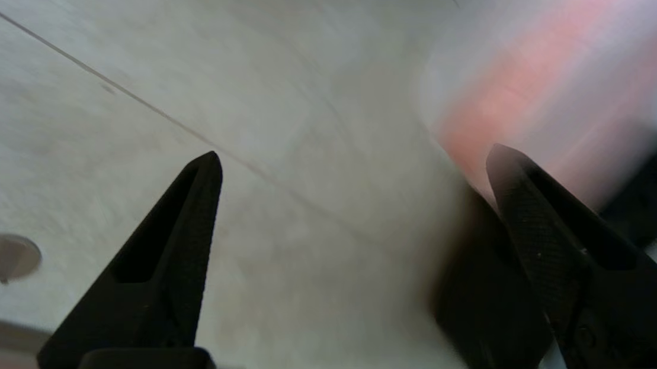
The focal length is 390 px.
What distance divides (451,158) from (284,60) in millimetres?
284

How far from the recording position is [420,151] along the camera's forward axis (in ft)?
1.743

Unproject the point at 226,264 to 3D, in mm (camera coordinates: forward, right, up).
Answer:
(498, -134, -104)

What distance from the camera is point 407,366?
73.4 cm

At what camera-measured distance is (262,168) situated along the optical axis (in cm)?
45.6

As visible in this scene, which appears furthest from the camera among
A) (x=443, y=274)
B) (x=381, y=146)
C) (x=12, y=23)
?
(x=443, y=274)

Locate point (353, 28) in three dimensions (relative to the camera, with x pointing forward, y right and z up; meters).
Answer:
(0.420, 0.027, 0.173)

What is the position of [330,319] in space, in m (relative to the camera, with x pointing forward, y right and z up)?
(0.609, 0.002, -0.212)

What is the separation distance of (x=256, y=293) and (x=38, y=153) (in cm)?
31.0

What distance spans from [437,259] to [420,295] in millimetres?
74

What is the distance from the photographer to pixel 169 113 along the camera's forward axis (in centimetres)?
38.9

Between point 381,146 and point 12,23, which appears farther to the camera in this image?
point 381,146

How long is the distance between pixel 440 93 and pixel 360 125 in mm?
119

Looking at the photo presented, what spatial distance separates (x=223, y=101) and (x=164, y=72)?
0.063 m

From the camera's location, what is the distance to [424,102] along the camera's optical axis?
499 mm

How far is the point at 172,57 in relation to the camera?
1.202 ft

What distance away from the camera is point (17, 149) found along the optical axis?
0.350m

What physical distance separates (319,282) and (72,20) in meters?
0.431

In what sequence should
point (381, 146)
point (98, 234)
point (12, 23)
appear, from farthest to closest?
point (381, 146) → point (98, 234) → point (12, 23)

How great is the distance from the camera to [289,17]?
0.390 metres

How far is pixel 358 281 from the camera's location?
0.596 meters

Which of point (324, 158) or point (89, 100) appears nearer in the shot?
point (89, 100)

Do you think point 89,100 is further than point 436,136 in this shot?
No
